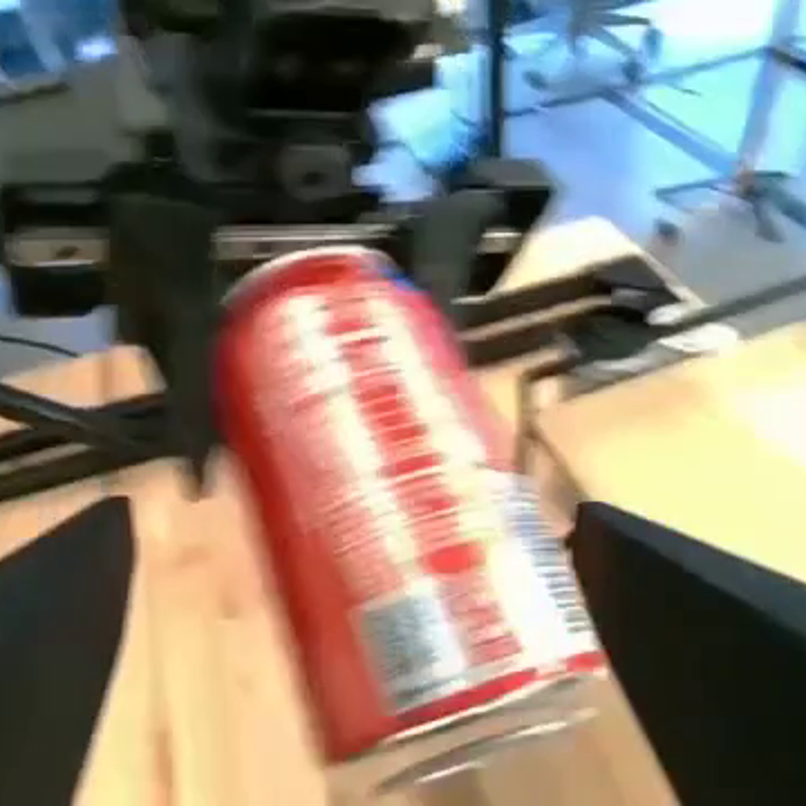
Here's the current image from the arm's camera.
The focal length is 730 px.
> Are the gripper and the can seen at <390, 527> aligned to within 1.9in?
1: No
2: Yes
2
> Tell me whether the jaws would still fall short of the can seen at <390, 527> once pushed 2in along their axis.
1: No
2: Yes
1
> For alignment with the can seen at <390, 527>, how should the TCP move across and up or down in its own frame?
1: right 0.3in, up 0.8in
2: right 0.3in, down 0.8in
2
